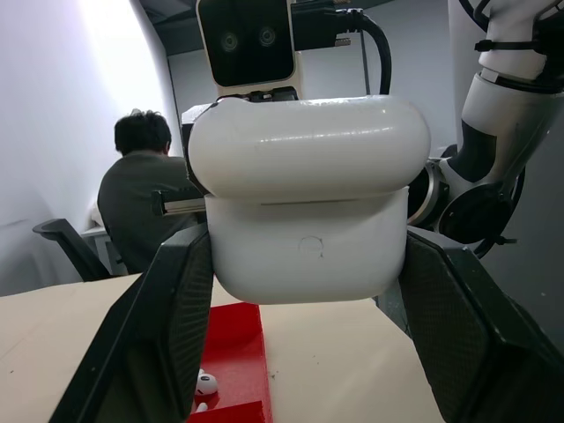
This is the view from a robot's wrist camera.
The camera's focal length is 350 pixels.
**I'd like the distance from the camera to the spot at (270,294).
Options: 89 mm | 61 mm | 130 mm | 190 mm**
89 mm

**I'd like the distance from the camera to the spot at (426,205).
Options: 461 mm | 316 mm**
316 mm

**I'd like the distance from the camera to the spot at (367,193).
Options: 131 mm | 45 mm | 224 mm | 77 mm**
77 mm

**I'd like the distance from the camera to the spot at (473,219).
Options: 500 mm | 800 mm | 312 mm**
312 mm

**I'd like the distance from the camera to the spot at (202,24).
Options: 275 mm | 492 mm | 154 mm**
154 mm

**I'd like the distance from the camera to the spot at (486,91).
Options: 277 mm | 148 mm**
277 mm

